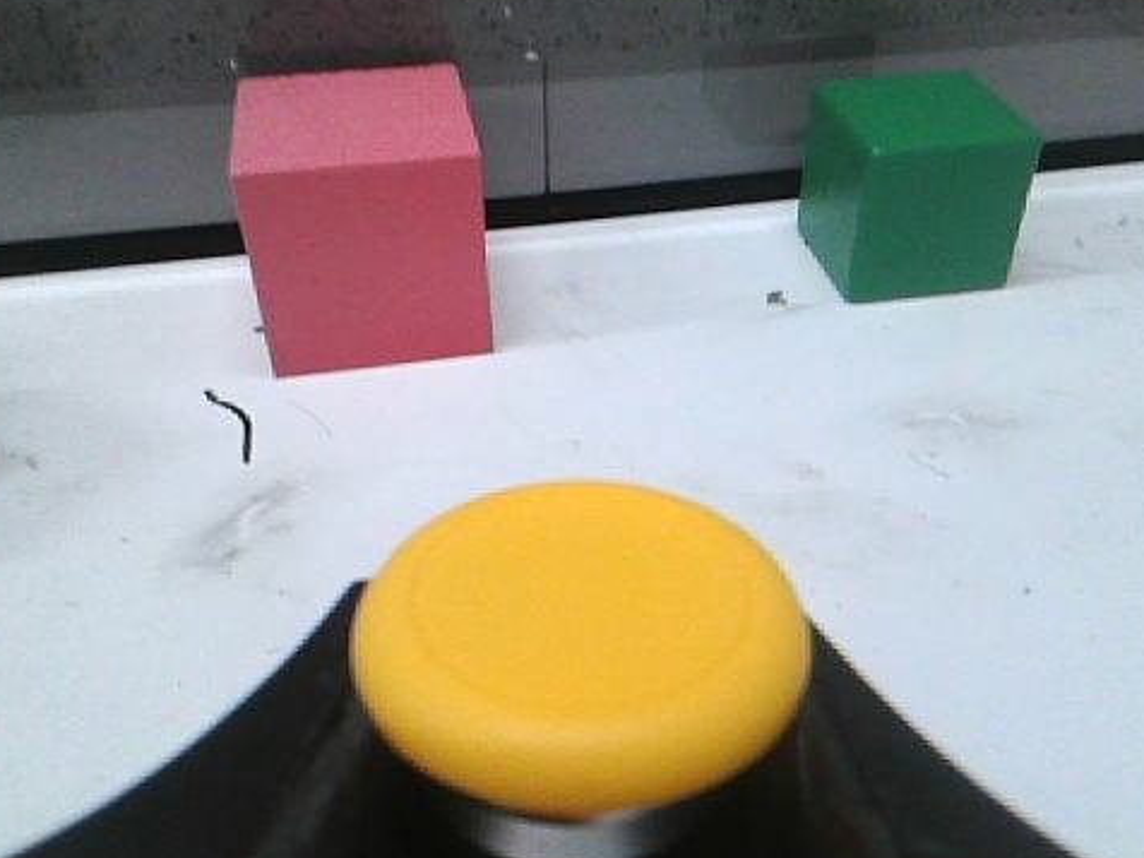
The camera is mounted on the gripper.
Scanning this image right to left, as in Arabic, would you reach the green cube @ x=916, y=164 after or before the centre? Before.
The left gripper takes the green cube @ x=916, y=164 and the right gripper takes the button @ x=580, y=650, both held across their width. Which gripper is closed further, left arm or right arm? Right arm.
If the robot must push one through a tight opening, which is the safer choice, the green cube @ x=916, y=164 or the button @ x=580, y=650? The button.
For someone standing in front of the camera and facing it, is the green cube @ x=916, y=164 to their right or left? Left.
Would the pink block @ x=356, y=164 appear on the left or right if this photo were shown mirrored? Right.
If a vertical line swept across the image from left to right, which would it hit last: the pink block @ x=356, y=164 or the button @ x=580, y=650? The button.
